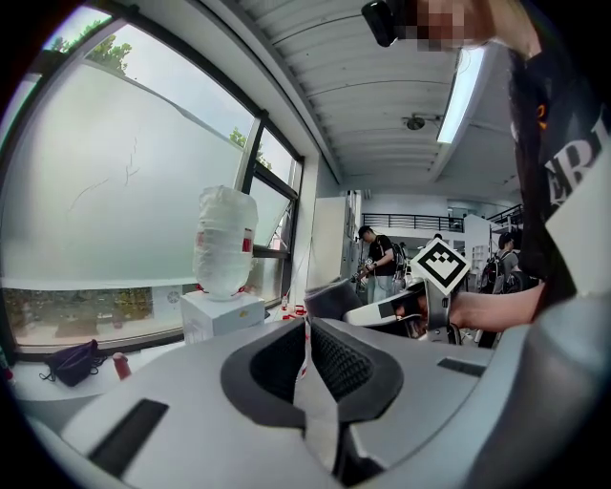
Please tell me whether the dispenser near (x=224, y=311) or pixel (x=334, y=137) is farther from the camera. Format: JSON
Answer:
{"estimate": "pixel (x=334, y=137)"}
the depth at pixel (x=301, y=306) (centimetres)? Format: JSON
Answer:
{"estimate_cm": 153.8}
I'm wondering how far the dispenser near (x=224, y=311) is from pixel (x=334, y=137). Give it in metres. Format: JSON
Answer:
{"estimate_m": 2.559}
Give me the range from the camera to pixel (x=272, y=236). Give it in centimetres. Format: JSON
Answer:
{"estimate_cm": 178.6}
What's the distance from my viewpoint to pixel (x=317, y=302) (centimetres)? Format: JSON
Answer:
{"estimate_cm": 20.2}
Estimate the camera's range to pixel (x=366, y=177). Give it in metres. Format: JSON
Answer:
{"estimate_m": 2.834}
